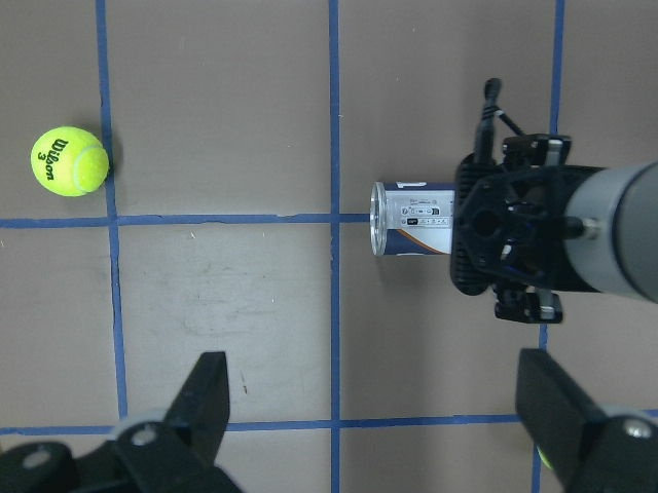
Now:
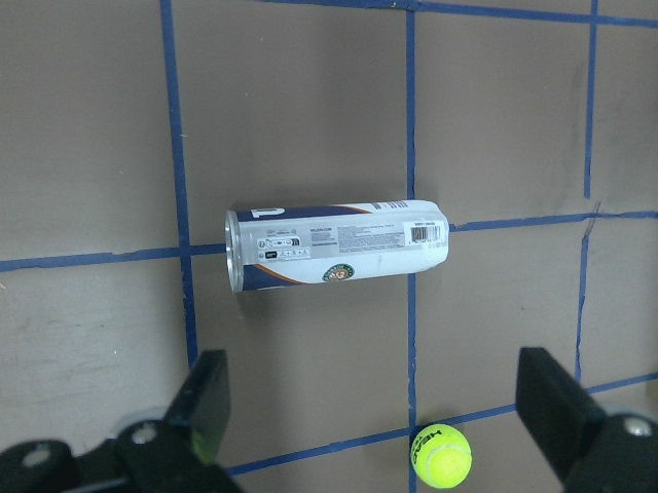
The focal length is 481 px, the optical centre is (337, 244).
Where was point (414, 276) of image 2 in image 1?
hidden
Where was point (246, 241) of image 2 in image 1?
[390, 208]
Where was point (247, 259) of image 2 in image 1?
[391, 224]
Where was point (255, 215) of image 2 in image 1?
[400, 185]
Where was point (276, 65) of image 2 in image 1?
[427, 52]
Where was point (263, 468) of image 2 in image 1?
[389, 426]
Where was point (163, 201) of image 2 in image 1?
[321, 173]
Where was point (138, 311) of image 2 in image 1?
[293, 267]
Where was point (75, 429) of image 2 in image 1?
[236, 362]
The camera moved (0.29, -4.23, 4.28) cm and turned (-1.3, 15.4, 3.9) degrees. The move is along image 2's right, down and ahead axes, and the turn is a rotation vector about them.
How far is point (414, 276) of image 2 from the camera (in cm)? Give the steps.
Same point in image 1: hidden, so can't triangulate
Estimated depth ~ 54.1 cm
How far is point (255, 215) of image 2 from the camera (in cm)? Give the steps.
Same point in image 1: (400, 185)
Lens distortion: small
With the camera's turn undone = (400, 185) rotated by (1.3, -15.4, -3.9) degrees = (265, 174)
Disparity in y = 174 - 215 = -41 px
Pixels from centre = 174 - 244 = -70 px
Depth = (focal length * move down - pixels from centre * move ahead) / disparity = (481 * (-4.23) - (-70) * 4.28) / (-41) = (-2034.63 - (-299.6)) / (-41) = -1735.03 / (-41) = 42.3 cm
